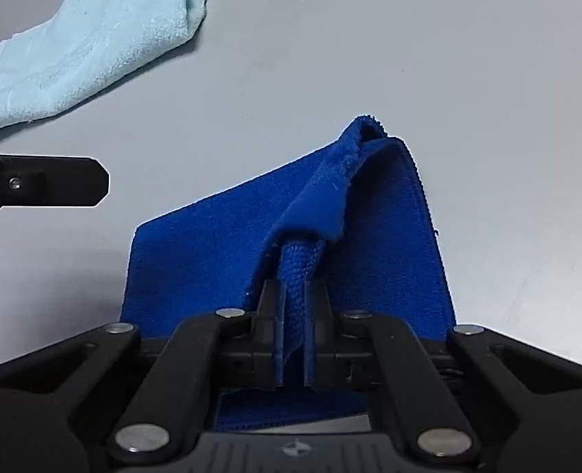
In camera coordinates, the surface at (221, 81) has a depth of 34.8cm.
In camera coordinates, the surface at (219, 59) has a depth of 35.8cm.
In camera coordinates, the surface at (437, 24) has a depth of 28.7cm.
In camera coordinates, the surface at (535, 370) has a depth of 8.0cm.
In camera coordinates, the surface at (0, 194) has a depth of 15.6cm.
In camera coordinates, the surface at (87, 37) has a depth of 42.5cm.
